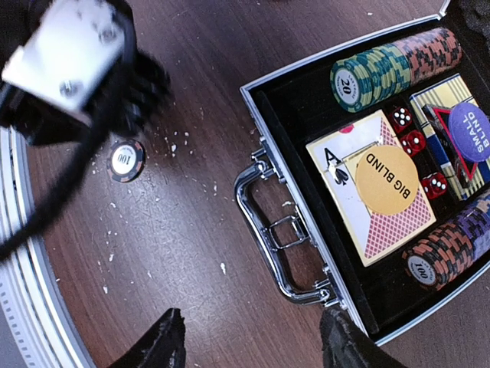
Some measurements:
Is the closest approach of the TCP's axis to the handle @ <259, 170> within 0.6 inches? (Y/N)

N.

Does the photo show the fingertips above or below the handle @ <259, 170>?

Below.

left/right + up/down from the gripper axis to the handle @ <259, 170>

Right 0.5 centimeters, up 2.6 centimeters.

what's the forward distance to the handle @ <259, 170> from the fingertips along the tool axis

9.6 centimeters.

